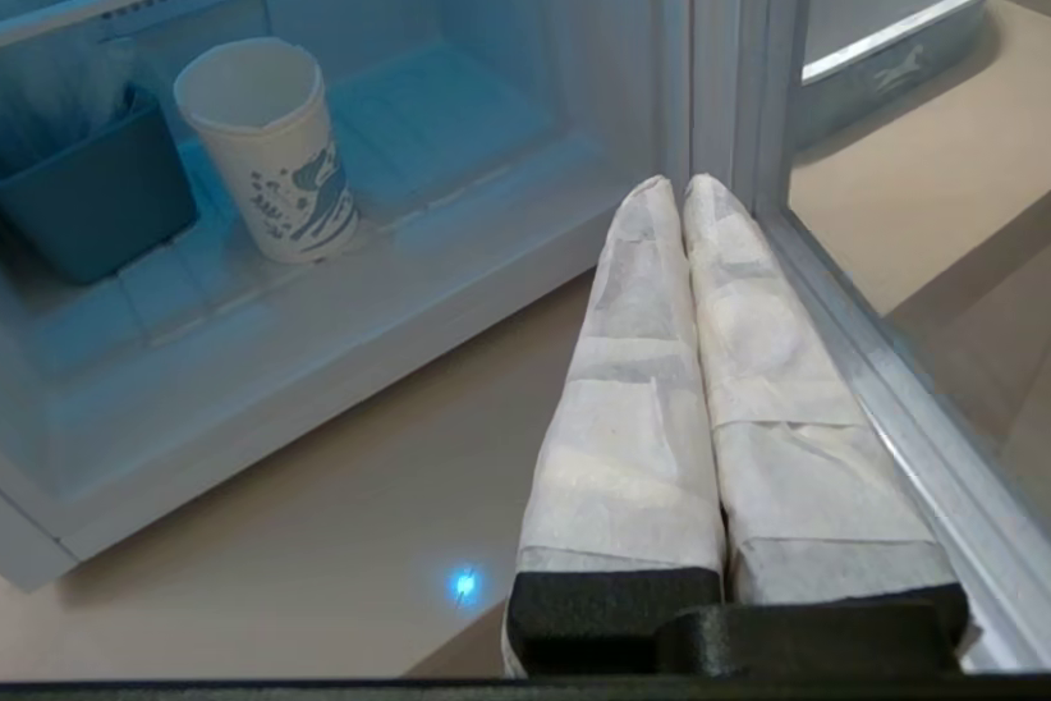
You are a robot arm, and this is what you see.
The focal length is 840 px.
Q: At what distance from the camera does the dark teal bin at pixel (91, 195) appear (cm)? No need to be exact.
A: approx. 42 cm
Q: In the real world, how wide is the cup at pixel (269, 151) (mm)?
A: approx. 55 mm
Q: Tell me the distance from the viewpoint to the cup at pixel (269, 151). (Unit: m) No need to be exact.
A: approx. 0.38 m
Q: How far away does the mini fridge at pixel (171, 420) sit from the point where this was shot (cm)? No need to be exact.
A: approx. 38 cm
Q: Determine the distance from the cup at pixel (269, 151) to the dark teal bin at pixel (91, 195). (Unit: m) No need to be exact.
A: approx. 0.12 m
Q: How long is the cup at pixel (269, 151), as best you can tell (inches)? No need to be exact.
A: approx. 5 in
